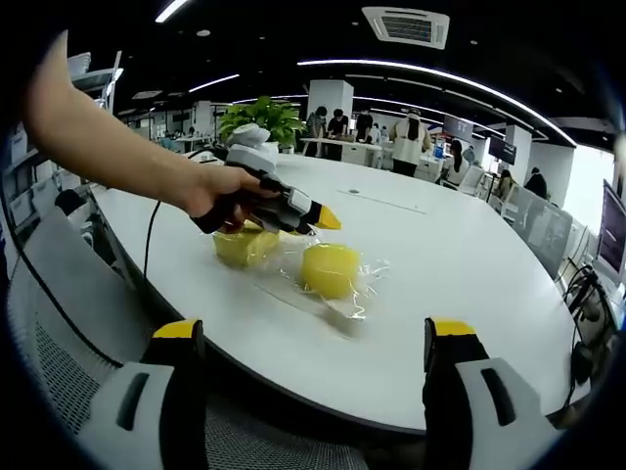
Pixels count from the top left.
Input: If the camera's axes are x right, y down, z forward, what are the coordinates of the potted plant relative to the camera, in centimetres?
Output: (-16.1, -46.4, 73.7)
